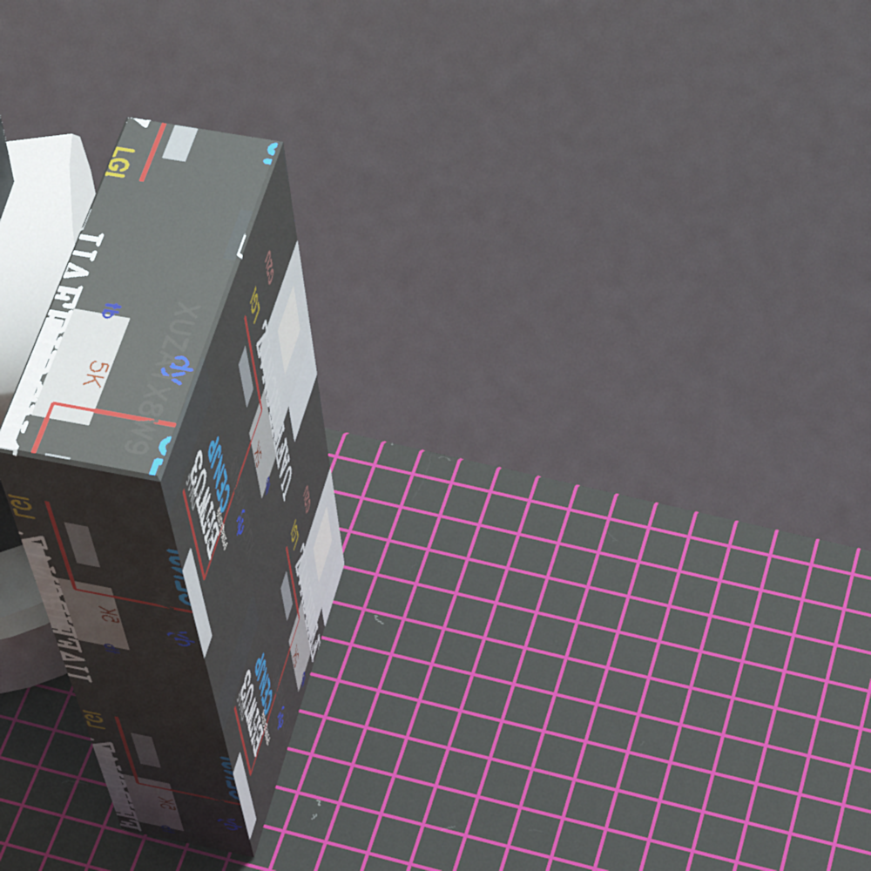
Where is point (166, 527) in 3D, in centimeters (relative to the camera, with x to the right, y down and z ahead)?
(-5.4, 1.9, 50.2)

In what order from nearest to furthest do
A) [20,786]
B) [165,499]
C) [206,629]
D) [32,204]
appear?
[165,499] → [206,629] → [32,204] → [20,786]

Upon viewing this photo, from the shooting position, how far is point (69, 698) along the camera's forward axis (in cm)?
66.2

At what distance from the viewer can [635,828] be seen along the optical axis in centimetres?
63.3

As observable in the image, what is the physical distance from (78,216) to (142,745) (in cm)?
12.7

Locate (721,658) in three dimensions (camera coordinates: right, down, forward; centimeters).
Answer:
(7.6, 5.9, 66.0)

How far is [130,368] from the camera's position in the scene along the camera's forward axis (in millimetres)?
502

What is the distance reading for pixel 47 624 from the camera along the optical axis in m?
0.639

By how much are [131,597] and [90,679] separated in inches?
1.83

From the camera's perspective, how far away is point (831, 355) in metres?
1.131

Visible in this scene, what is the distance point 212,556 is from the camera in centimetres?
53.8

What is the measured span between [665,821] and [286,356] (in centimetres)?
16.1

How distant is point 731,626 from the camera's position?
0.665 meters

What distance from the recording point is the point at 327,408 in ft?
4.246

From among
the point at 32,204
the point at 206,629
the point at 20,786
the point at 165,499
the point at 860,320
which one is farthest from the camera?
the point at 860,320

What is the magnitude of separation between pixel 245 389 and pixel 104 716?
9.5 cm

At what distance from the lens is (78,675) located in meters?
0.569

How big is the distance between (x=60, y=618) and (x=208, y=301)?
85 mm

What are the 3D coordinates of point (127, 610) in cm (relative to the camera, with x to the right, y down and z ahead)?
(-6.6, 3.8, 53.6)

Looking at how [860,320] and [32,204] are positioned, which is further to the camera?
[860,320]

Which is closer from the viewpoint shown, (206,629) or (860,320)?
(206,629)

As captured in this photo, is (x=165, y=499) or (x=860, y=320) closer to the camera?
(x=165, y=499)

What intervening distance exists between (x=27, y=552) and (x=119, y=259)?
6.5cm
